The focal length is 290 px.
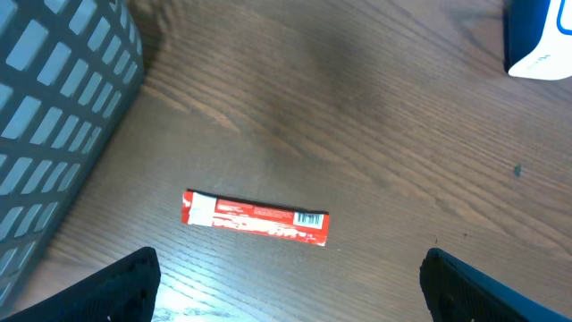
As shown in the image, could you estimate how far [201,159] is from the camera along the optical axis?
12.58 inches

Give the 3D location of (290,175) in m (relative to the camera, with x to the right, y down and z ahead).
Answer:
(0.002, 0.016, 0.328)

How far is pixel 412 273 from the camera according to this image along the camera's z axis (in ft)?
1.08

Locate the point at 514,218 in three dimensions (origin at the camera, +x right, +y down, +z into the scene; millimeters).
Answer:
(277, 70, 352)

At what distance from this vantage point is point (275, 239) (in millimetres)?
317

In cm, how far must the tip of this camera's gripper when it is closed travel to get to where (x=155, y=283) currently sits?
4.4

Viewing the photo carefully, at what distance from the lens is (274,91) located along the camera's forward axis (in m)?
0.34

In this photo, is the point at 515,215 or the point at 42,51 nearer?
the point at 42,51

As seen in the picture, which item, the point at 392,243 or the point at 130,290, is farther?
the point at 392,243

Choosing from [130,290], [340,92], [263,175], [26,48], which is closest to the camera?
[130,290]

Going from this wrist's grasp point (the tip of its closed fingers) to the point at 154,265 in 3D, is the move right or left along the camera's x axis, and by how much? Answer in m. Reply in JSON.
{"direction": "left", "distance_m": 0.044}

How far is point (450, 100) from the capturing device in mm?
364

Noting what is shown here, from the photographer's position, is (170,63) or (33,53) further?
(170,63)

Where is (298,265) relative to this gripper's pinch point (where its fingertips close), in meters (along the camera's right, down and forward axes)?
(0.013, 0.079, 0.221)

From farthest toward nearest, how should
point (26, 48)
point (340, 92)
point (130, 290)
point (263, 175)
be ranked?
point (340, 92) → point (263, 175) → point (26, 48) → point (130, 290)

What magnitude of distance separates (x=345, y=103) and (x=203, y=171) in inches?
7.19

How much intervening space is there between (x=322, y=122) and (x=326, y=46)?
9.5cm

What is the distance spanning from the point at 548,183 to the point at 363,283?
0.27 metres

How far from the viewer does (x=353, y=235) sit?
0.33 metres

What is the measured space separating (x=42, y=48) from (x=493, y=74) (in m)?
0.46

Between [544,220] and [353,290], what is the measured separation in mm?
259

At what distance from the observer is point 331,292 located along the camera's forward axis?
0.32 m

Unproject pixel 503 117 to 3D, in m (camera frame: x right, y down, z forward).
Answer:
(0.277, -0.057, 0.370)

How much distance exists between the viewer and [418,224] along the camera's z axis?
0.34m

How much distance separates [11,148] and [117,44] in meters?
0.11

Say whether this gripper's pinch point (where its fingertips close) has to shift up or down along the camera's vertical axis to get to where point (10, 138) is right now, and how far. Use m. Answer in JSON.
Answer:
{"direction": "up", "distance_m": 0.048}

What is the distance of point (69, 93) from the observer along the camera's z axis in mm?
208
